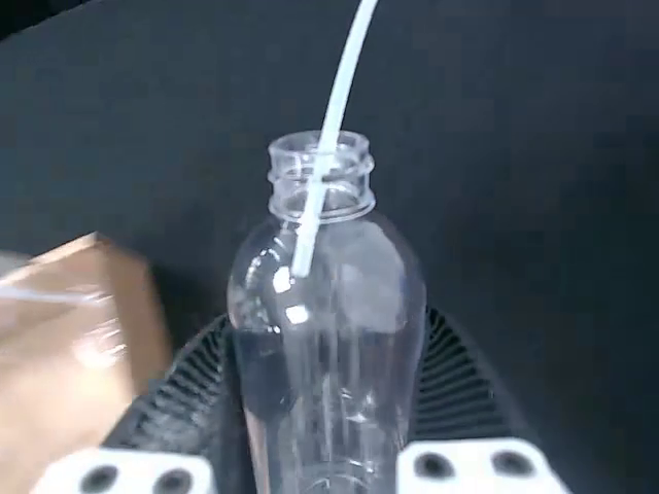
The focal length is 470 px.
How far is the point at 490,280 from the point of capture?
0.226m

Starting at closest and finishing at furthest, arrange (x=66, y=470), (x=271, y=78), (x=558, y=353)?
(x=66, y=470)
(x=558, y=353)
(x=271, y=78)

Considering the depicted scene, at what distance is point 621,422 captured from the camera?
20.3 cm

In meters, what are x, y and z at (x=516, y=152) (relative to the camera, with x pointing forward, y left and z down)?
(0.240, -0.099, -0.046)

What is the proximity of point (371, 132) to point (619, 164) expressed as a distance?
124mm

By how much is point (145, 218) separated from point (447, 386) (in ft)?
0.705

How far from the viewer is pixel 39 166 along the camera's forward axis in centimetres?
28.6

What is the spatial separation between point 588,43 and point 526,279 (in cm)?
13.3

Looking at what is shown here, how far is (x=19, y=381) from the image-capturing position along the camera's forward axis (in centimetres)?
24.8

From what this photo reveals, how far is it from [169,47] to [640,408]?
31.7cm

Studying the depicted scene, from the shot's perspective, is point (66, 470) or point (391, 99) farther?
point (391, 99)

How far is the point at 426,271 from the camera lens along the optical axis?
9.14 inches

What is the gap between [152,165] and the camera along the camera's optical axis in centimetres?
27.3

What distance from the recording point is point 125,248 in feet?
0.859

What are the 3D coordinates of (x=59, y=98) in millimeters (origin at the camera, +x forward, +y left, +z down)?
(298, 168, -92)

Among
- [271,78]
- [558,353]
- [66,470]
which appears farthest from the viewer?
[271,78]

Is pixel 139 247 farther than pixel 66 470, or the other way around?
pixel 139 247

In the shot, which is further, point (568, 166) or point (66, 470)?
point (568, 166)

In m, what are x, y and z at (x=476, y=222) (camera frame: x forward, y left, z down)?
(0.234, -0.076, -0.010)

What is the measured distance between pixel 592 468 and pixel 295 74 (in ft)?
0.810

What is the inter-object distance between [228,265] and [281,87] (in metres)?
0.108

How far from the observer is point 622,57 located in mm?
243

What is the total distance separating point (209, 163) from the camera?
26.7 centimetres
